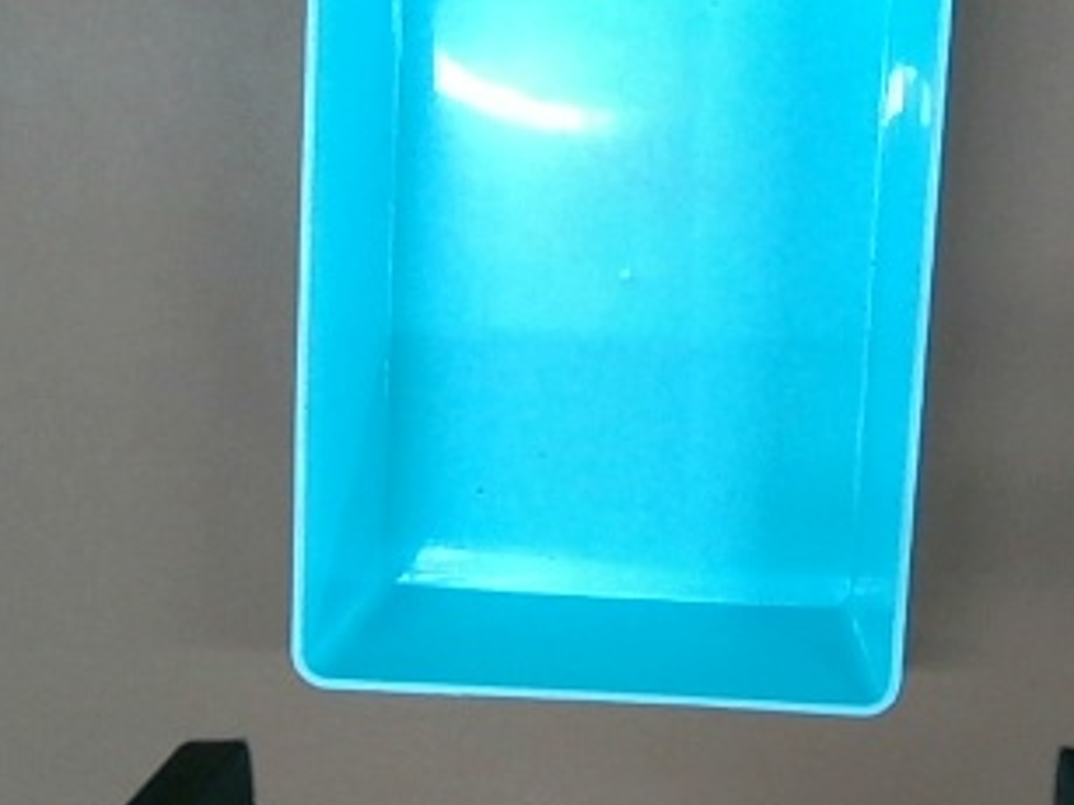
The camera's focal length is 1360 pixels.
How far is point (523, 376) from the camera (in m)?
0.623
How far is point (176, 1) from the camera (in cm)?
60.1
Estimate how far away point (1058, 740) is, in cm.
64.7
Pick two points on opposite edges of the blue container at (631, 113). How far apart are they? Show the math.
Physical span ~ 24.5 cm
Opposite edges: (301, 270), (927, 301)
Span in the image = sqrt((927 - 301)**2 + (301 - 270)**2) = 627 px
